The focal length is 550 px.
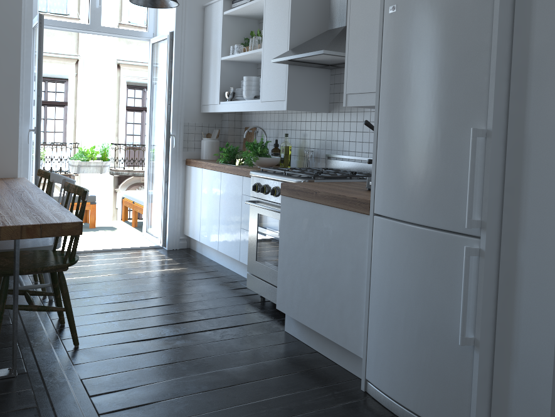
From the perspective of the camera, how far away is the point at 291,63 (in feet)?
12.9

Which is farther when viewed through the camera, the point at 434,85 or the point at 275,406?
the point at 275,406

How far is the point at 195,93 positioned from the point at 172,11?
810mm

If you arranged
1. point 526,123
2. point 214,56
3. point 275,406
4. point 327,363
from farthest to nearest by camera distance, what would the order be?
1. point 214,56
2. point 327,363
3. point 275,406
4. point 526,123

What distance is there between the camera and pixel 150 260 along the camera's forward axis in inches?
192

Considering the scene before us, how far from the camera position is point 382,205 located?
8.03ft

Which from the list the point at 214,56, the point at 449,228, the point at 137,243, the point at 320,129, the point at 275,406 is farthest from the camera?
the point at 137,243

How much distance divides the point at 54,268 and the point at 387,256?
1.66 m

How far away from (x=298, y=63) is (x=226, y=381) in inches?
90.2

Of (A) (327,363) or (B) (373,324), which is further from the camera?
(A) (327,363)

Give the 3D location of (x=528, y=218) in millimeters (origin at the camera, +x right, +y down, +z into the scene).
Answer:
(864, 33, 1937)

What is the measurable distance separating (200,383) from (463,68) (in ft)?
5.83

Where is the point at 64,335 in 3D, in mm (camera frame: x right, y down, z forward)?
(-1179, 695, 3108)

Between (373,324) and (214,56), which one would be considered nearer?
(373,324)

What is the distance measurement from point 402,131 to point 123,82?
1180 cm

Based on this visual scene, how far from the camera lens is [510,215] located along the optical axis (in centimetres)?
200

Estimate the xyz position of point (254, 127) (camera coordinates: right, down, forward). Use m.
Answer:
(-0.22, -0.76, 5.16)

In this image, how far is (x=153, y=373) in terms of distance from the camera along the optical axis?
2696 millimetres

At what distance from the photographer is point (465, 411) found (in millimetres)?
2128

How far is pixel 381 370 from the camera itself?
2.49 meters

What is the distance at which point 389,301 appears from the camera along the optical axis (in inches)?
95.5

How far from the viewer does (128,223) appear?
669 cm

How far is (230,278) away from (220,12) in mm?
2377
